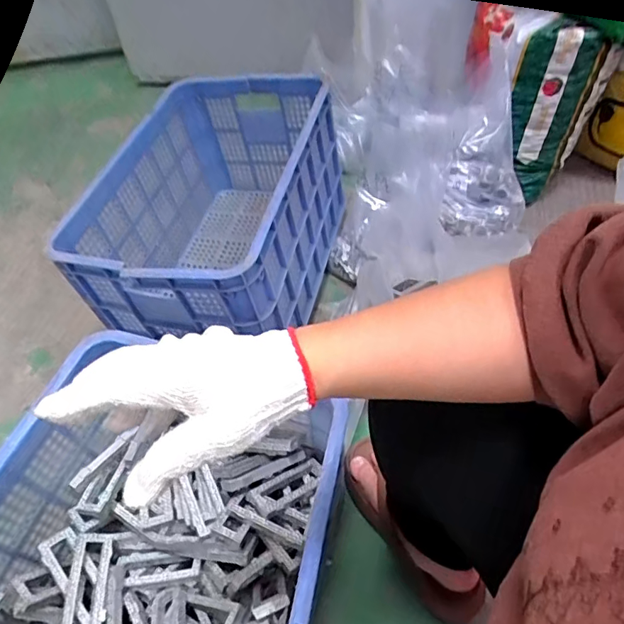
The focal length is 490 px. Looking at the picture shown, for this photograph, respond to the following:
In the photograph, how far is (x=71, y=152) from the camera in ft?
4.135

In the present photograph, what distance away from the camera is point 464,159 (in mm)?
937

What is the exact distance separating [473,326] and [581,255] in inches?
2.94

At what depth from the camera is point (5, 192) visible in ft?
4.063

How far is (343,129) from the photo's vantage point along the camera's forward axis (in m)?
1.148

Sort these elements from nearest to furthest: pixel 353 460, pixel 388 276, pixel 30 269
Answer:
pixel 353 460
pixel 388 276
pixel 30 269

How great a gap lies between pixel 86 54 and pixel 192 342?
1.493 metres

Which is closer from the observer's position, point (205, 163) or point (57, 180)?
point (205, 163)

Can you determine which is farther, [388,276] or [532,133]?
[532,133]

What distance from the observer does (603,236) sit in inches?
11.27

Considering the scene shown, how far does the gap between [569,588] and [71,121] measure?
1532mm

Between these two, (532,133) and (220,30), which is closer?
(532,133)

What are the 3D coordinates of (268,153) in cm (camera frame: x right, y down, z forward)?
(-9.3, -33.8, 103.9)

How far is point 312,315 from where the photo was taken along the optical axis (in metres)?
0.961

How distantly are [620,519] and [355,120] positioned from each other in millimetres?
1064

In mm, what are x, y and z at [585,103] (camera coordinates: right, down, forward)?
(628, -478, 1120)

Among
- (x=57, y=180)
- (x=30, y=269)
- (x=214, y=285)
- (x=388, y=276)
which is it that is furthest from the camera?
(x=57, y=180)

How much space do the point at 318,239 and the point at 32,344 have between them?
0.592 m

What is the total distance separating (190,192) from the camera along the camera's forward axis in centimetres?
105.5

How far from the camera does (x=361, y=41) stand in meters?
1.031

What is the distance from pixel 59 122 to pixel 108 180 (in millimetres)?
751

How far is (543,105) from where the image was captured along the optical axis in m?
1.015

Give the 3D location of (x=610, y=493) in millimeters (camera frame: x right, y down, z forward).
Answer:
(132, 80, 215)
